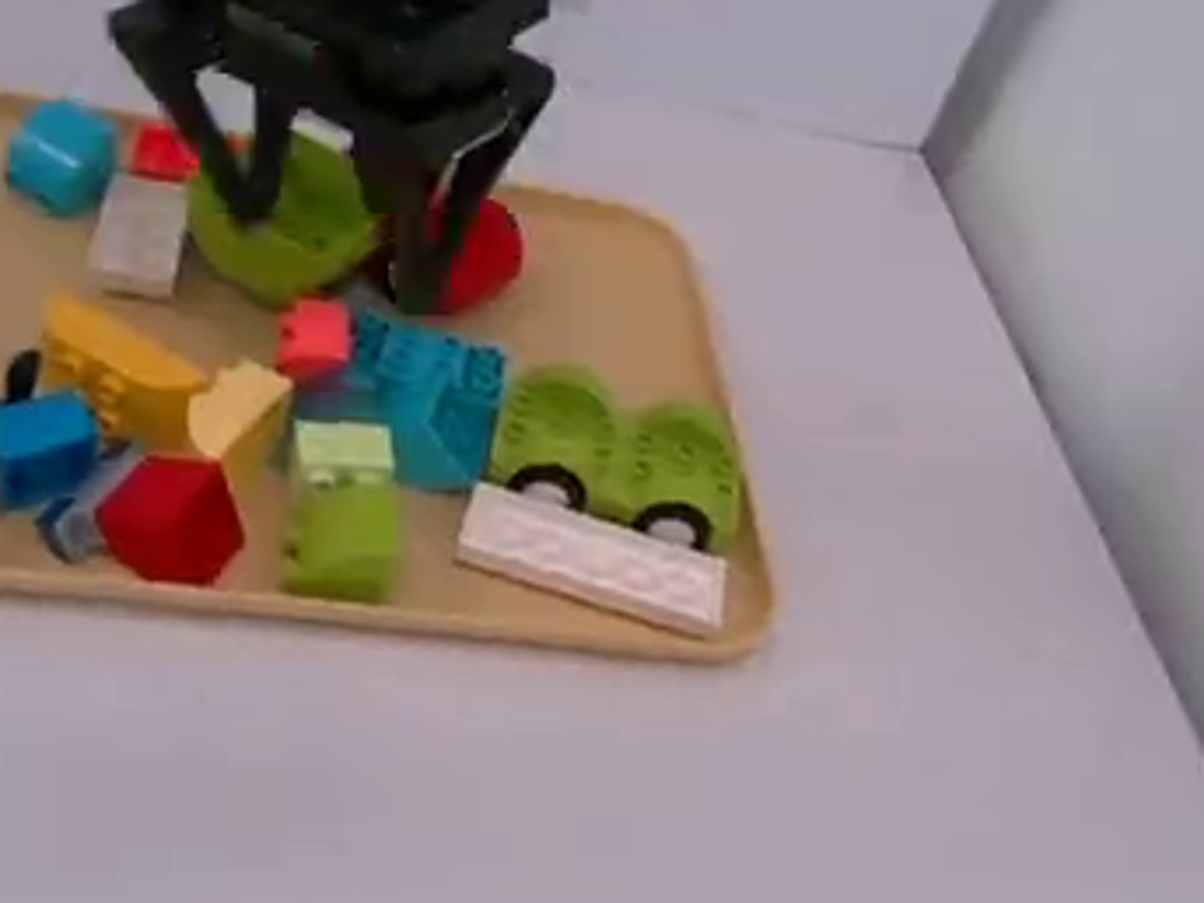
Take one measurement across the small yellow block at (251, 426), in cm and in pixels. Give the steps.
Real size ~ 3.1 cm
Edges: (210, 385), (275, 450)
Size in pixels = sqrt((275 - 210)**2 + (450 - 385)**2) = 92 px
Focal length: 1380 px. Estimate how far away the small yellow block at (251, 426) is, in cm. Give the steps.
Depth = focal length * real size / size in pixels = 1380 * 3.1 / 92 = 46.5 cm
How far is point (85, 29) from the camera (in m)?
0.650
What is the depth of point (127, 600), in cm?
42.9
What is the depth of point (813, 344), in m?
0.640
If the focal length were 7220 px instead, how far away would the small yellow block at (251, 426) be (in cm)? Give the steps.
Depth = focal length * real size / size in pixels = 7220 * 3.1 / 92 = 243.3 cm
